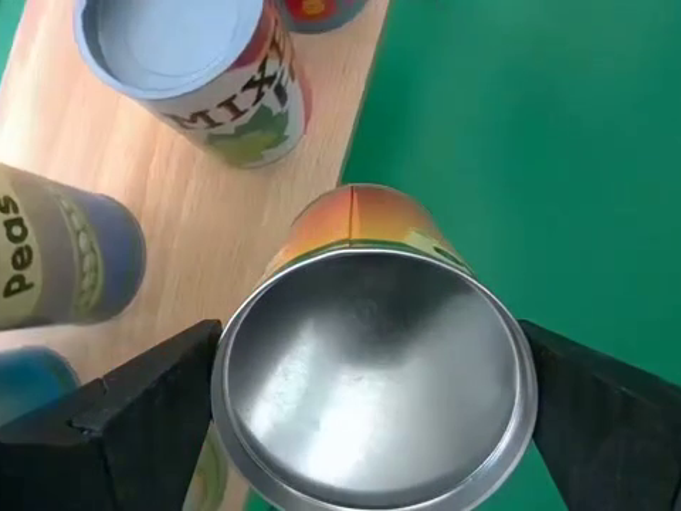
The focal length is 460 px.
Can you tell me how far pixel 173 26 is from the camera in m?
0.145

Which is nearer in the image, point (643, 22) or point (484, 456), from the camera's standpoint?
point (484, 456)

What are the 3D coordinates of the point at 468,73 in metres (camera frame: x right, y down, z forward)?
(0.099, -0.141, 0.359)

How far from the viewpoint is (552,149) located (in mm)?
347

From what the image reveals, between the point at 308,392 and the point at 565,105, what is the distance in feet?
1.102

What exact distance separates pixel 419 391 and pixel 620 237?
11.99 inches

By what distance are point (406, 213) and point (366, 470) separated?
0.059 metres

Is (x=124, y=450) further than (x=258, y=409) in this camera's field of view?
No

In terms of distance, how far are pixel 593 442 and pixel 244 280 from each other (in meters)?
0.166

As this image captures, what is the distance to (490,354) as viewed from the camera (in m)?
0.093

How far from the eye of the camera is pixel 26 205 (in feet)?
0.504

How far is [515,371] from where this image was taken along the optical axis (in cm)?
9.2

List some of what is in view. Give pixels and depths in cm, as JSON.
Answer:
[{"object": "mixed-fruit can", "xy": [199, 64], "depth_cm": 14.1}]

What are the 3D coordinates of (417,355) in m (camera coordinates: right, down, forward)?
(0.016, 0.021, 0.096)

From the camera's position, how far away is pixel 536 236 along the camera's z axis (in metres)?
0.343

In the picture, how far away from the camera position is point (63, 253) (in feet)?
0.550

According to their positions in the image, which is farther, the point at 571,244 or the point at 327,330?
the point at 571,244

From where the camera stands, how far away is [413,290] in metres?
0.094
